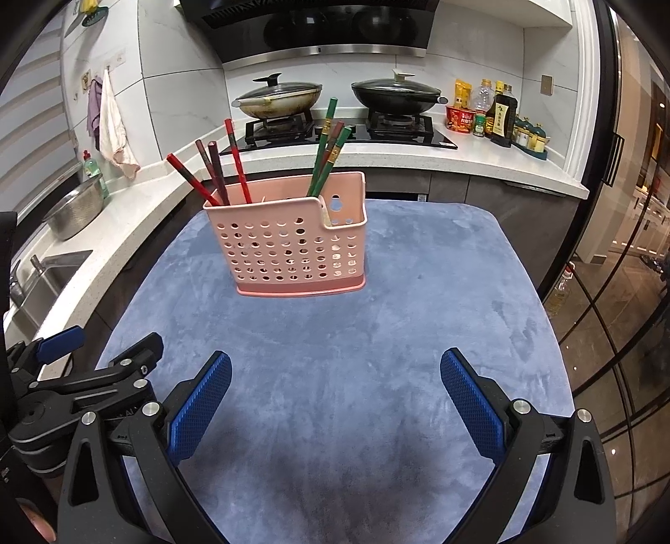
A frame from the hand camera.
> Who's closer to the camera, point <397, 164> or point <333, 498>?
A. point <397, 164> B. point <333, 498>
B
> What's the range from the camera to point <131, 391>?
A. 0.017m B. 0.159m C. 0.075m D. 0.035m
C
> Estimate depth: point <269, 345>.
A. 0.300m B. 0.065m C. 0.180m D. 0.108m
A
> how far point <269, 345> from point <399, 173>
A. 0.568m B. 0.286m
A
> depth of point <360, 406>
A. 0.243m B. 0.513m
A
